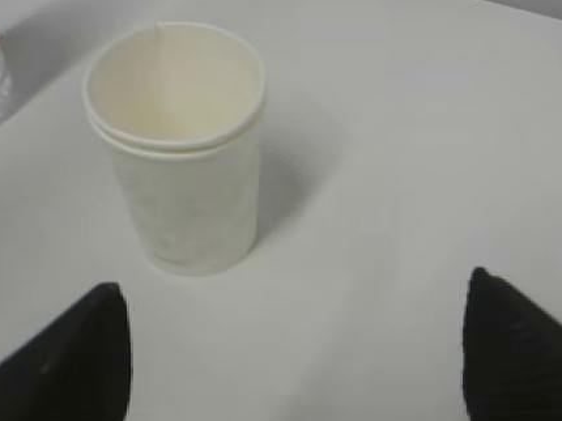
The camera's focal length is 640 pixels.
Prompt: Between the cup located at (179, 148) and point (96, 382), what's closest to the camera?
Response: It's point (96, 382).

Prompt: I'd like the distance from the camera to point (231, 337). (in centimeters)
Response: It's 26.2 cm away.

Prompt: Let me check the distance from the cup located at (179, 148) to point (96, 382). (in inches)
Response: I get 4.6 in.

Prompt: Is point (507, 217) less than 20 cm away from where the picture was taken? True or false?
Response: False

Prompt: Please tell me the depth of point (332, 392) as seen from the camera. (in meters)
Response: Roughly 0.245 m.

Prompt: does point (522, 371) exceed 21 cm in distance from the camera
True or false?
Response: False

